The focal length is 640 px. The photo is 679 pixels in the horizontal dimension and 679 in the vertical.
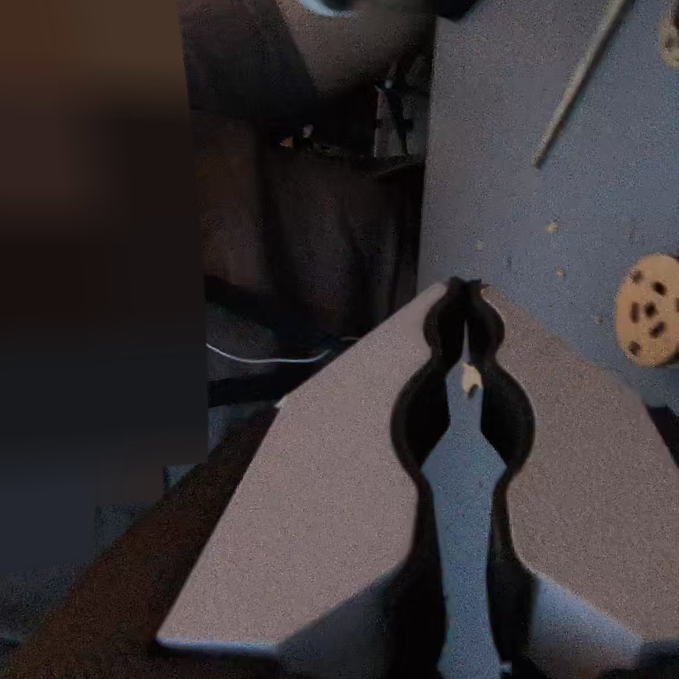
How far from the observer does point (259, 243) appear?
0.424 m

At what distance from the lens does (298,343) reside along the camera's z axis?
41.6 cm

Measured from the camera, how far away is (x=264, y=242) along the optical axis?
0.428 metres

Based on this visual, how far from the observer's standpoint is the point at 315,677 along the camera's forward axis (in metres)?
0.067

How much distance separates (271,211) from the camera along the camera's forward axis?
446mm

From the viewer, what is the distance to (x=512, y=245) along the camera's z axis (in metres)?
0.252

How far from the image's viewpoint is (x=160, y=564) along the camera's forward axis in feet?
0.255

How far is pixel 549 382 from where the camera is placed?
0.096 meters

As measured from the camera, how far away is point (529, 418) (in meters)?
0.089
